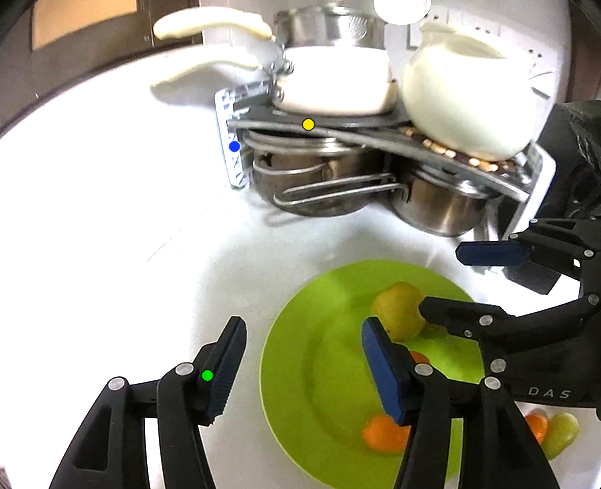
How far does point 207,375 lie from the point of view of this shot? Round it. Point 207,375 sits about 0.07 metres away.
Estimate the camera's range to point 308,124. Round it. That's 0.25 metres.
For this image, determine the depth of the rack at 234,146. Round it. It's 0.34 metres away.
